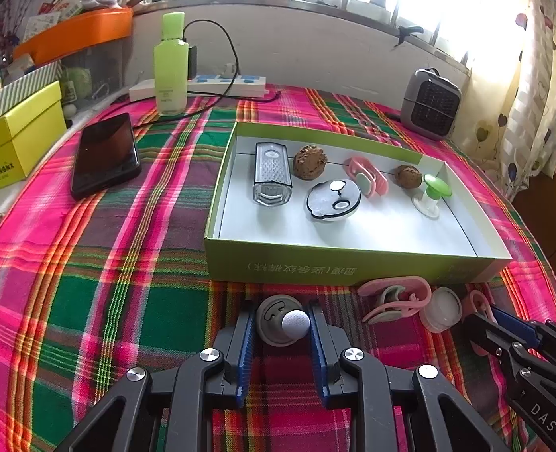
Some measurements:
* **nearer to lens (the small grey round knob @ <280, 321> / the green box @ <360, 266>):** The small grey round knob
* **closer one (the spot at pixel <152, 345>, the spot at pixel <260, 434>):** The spot at pixel <260, 434>
* **depth at the little white jar @ <441, 309>:** 121 mm
* **depth of the spot at pixel <266, 282>:** 135 mm
* **distance to the spot at pixel <175, 79> minus distance to the spot at pixel <201, 153>:** 42 mm
* **depth of the spot at pixel <437, 247>:** 181 mm
* **the spot at pixel <89, 211> camera range:** 160 mm
* **measured distance the little white jar @ <441, 309> to the green box @ <360, 266>:** 64 mm
